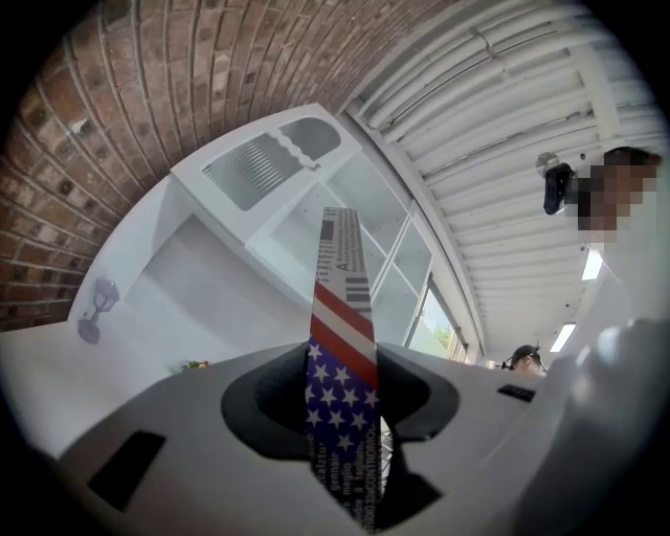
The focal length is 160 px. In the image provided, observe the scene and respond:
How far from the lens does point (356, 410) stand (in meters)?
0.071

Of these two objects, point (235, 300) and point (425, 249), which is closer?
point (235, 300)

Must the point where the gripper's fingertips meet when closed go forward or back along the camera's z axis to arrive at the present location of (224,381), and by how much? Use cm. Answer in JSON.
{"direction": "back", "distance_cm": 5.6}

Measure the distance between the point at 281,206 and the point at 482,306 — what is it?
344.1 cm

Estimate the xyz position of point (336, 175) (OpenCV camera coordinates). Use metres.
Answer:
(0.002, -0.488, 0.769)

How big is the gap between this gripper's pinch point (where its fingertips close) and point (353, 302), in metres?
0.029

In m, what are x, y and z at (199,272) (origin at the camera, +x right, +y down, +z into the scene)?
(-0.526, 0.022, 0.497)

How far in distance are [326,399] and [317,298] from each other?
0.214ft

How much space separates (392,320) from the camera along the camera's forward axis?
72.7cm

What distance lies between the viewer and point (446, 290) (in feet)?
6.783

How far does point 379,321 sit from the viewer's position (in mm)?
781

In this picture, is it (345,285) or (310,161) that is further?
(310,161)

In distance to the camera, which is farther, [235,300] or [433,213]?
[433,213]

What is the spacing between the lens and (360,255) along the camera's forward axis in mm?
130

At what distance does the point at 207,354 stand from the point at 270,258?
472mm

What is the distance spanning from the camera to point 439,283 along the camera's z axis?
2.041 meters

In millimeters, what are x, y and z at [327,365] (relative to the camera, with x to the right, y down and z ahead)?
(-6, 63, 90)

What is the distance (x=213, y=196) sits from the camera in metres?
0.307

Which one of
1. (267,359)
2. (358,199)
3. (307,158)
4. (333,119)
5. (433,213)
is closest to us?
(267,359)

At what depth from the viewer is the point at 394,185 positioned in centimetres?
131.2

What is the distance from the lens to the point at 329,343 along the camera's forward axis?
0.320 feet

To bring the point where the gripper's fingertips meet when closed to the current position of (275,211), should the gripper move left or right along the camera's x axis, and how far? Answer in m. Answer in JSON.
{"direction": "left", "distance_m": 0.165}

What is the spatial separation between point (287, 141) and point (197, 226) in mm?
469

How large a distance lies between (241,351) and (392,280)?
2.400 feet

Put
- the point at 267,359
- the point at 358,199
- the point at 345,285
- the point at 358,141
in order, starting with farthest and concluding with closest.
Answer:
1. the point at 358,141
2. the point at 358,199
3. the point at 345,285
4. the point at 267,359

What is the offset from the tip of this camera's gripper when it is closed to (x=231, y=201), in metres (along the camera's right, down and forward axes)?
(-0.263, -0.214, 0.219)

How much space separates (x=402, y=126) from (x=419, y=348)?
2.325 meters
